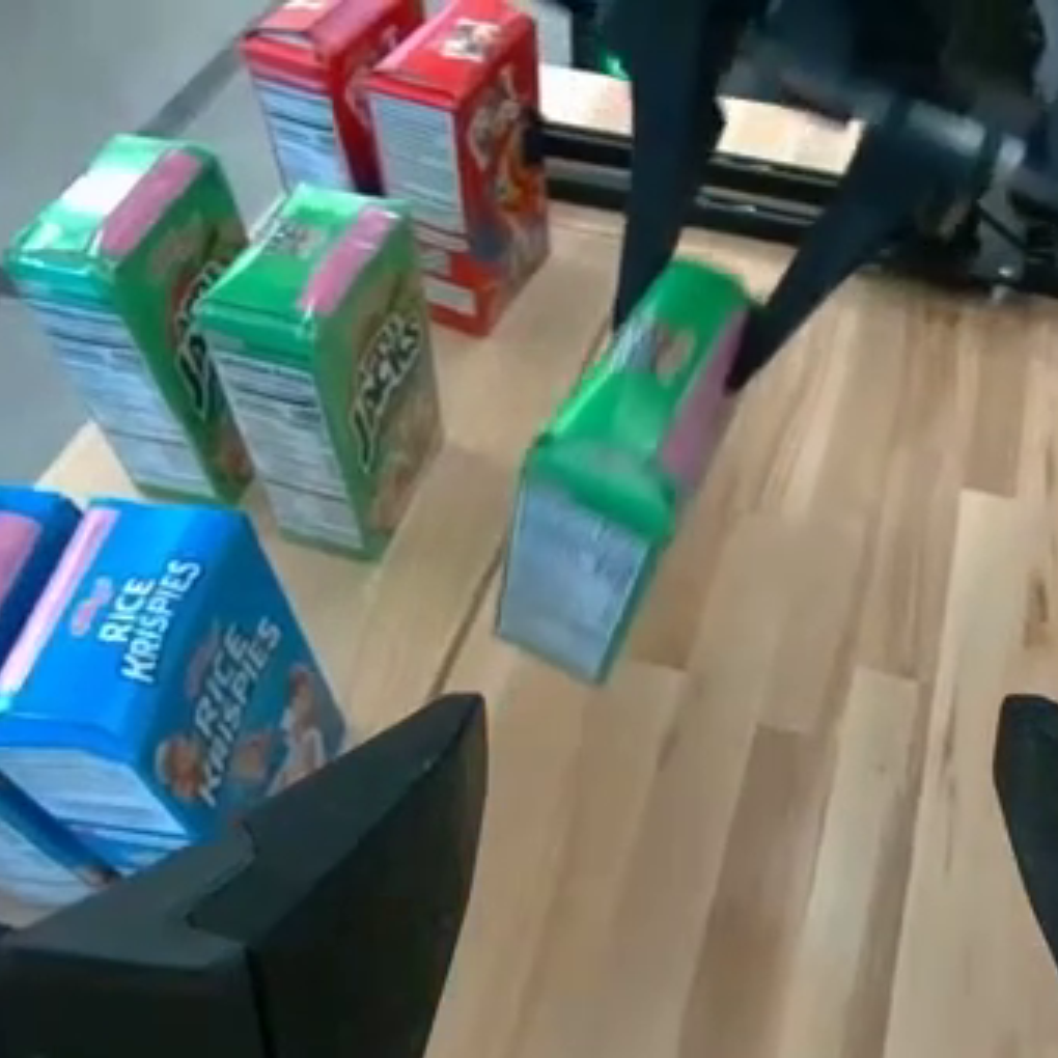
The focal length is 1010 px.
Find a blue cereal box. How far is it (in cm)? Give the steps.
Location: (163, 714)
Edges: (0, 768), (278, 589)
Apparent size = √((278 − 0)² + (768 − 589)²) = 331 px
Actual size ≈ 8.0 cm
Depth = focal length × actual size ÷ apparent size = 1010 × 8.0 ÷ 331 = 24.4 cm
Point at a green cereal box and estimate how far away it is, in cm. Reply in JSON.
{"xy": [129, 247], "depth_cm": 32.7}
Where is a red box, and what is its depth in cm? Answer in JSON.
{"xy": [300, 79], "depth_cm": 40.3}
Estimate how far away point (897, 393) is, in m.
0.68
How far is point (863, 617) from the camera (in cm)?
57.1
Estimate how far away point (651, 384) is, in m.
0.24
